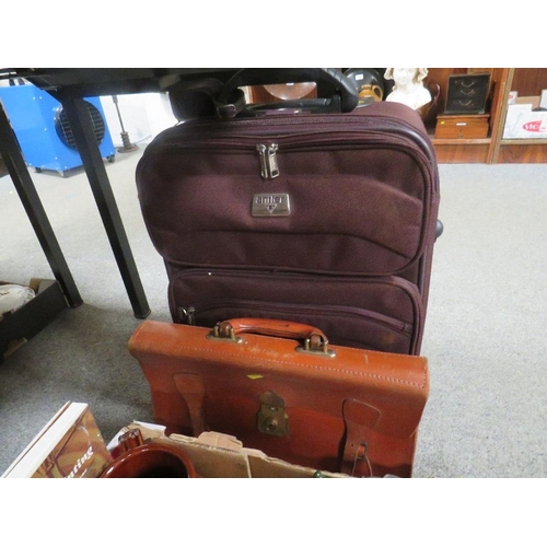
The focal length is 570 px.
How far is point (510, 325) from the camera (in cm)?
112.8
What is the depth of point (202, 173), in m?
0.765
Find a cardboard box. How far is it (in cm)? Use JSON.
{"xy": [227, 455], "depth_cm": 71.7}
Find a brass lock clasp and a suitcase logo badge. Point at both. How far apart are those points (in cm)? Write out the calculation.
Brass lock clasp: at (272, 415), depth ~ 77.8 cm
Suitcase logo badge: at (270, 205), depth ~ 74.1 cm
Offset in the image plane ~ 28.0 cm
Depth offset = 77.8 - 74.1 = 3.7 cm
Distance = sqrt(offset in the image plane**2 + depth offset**2) = sqrt(28.0**2 + 3.7**2) = 28.2 cm
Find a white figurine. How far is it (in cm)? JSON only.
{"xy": [408, 86], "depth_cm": 205.9}
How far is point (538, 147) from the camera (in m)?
2.035
